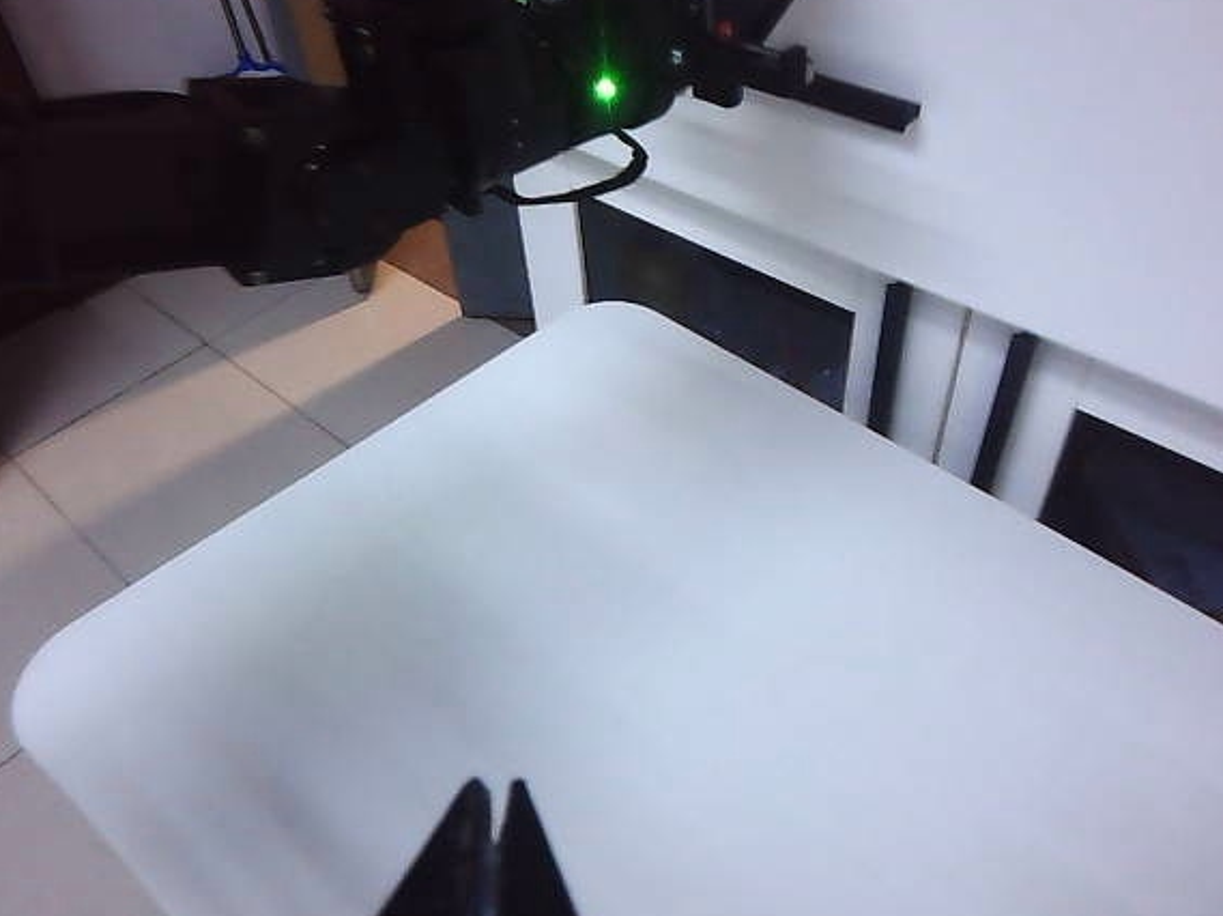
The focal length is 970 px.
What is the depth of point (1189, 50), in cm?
40.4
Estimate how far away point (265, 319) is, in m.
2.111
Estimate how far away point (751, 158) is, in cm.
61.5
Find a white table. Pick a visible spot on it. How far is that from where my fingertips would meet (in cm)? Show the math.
Where the fingertips would meet: pixel (490, 792), depth ≈ 9.6 cm
White table: pixel (699, 633), depth ≈ 51.5 cm
Forward = object depth − fingertip depth = 51.5 − 9.6 = 41.9 cm
Right of the fingertips ≈ 7.1 cm
Down from the fingertips ≈ 8.0 cm
Distance = √(forward² + right² + down²) = √(41.9² + 7.1² + 8.0²) = 43.2 cm
